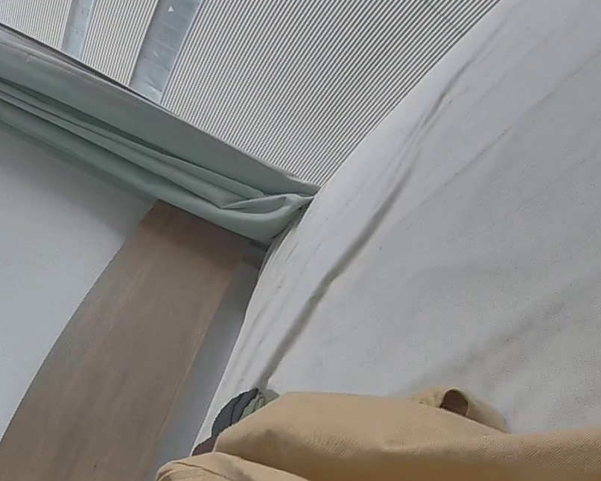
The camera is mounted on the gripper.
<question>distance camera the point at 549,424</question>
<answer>Close to 17.2 centimeters.</answer>
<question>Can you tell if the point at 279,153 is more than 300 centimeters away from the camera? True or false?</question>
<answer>false</answer>
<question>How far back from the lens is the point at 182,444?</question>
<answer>Approximately 98.8 centimeters.</answer>
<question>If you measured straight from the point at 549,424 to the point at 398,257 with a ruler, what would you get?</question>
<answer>The distance is about 32.3 centimeters.</answer>
